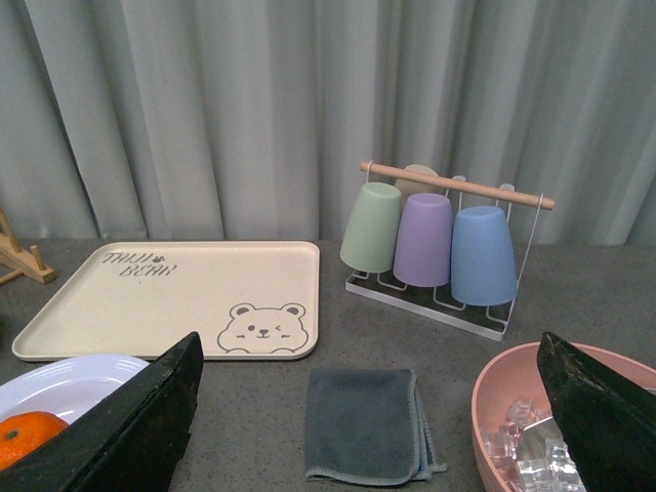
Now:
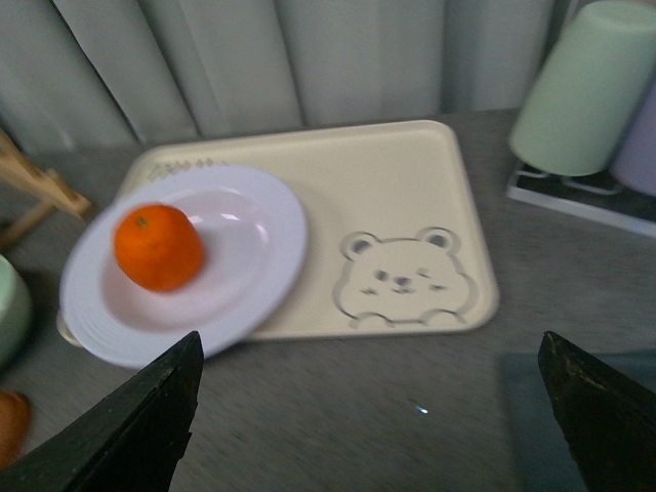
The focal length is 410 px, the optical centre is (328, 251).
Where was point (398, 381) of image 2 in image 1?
[245, 386]
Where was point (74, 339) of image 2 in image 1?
[25, 356]
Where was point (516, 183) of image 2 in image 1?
[351, 282]
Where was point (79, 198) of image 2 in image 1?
[47, 268]
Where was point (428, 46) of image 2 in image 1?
[307, 197]
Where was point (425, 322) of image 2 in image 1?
[271, 353]
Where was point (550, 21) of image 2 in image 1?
hidden
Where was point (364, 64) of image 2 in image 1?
[266, 203]
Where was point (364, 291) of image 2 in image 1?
[238, 336]
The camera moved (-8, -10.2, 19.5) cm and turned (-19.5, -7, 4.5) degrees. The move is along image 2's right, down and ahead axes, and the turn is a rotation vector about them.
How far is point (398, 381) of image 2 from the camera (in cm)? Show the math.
In image 1: (245, 386)
Lens distortion: small
Corrected for the turn = (245, 386) rotated by (19.5, 7, -4.5) degrees = (304, 245)
Disparity in y = 245 − 381 = -136 px
Pixels from centre = 245 − 251 = -6 px
Depth = (focal length × move down − pixels from centre × move ahead) ÷ disparity = (410 × (-10.2) − (-6) × 19.5) ÷ (-136) = (-4182 − (-117)) ÷ (-136) = -4065 ÷ (-136) = 29.9 cm
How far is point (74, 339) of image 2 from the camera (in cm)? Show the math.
In image 1: (25, 356)
Lens distortion: small
Corrected for the turn = (25, 356) rotated by (19.5, 7, -4.5) degrees = (108, 231)
Disparity in y = 231 − 339 = -108 px
Pixels from centre = 231 − 251 = -20 px
Depth = (focal length × move down − pixels from centre × move ahead) ÷ disparity = (410 × (-10.2) − (-20) × 19.5) ÷ (-108) = (-4182 − (-390)) ÷ (-108) = -3792 ÷ (-108) = 35.1 cm
